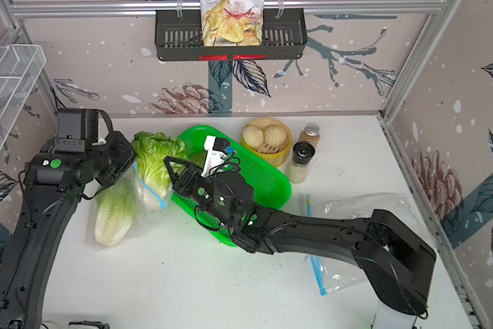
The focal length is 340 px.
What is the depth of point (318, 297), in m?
0.84
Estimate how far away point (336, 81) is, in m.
1.21
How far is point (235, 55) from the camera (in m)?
0.93
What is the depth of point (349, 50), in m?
1.11
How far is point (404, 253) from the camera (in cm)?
50.1
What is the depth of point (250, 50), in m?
0.91
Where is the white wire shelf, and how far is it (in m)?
(0, 87), 0.872 m
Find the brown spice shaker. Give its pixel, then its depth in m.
(311, 134), 1.040 m
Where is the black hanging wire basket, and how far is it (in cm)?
(178, 33), 96.6 cm
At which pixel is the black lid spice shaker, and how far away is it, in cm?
(303, 151), 98.4 cm
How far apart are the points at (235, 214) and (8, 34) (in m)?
0.82
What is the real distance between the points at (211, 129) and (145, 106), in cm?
31.5
